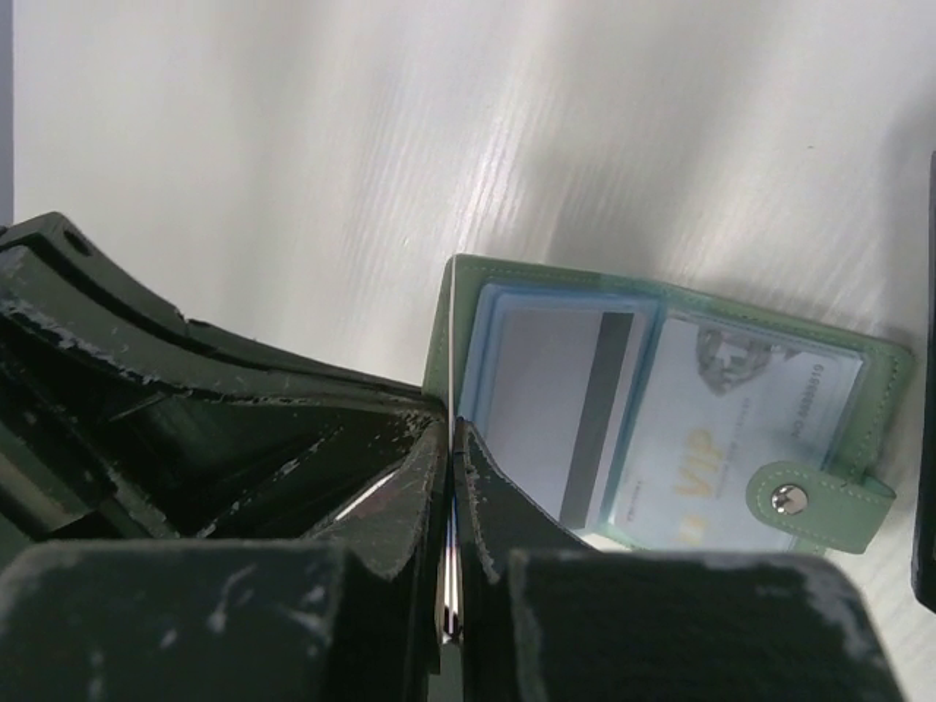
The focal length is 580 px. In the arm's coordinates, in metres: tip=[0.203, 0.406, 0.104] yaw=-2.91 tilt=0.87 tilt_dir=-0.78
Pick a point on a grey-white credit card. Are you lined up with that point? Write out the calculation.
Grey-white credit card: pixel (534, 397)
Where the gripper would land if lowered vertically: (530, 398)
Gap right in the image ≈ 0.000 m
Gap up in the image ≈ 0.000 m
Image right, in the arm's axes = (cos(yaw), sin(yaw)) = (cos(-2.91), sin(-2.91)) = (-0.973, -0.230)
Image up, in the arm's axes = (-sin(yaw), cos(yaw)) = (0.230, -0.973)
Move = gap right * image right + gap up * image up = 0.000 * (-0.973, -0.230) + 0.000 * (0.230, -0.973) = (0.000, 0.000) m
Goal = tip + move = (0.203, 0.406) + (0.000, 0.000) = (0.203, 0.406) m
Length of the move = sqrt(0.000^2 + 0.000^2) = 0.000 m
Lined up (within 0.02 m)? 0.000 < 0.02, so yes
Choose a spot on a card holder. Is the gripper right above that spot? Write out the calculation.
Card holder: pixel (666, 303)
Where the gripper would land if lowered vertically: (530, 398)
Gap right in the image ≈ 0.033 m
Gap up in the image ≈ 0.030 m
Image right, in the arm's axes = (cos(yaw), sin(yaw)) = (cos(-2.91), sin(-2.91)) = (-0.973, -0.230)
Image up, in the arm's axes = (-sin(yaw), cos(yaw)) = (0.230, -0.973)
Move = gap right * image right + gap up * image up = 0.033 * (-0.973, -0.230) + 0.030 * (0.230, -0.973) = (-0.025, -0.037) m
Goal = tip + move = (0.203, 0.406) + (-0.025, -0.037) = (0.178, 0.369) m
Length of the move = sqrt((-0.025)^2 + (-0.037)^2) = 0.045 m
Lined up (within 0.02 m)? 0.045 >= 0.02, so no
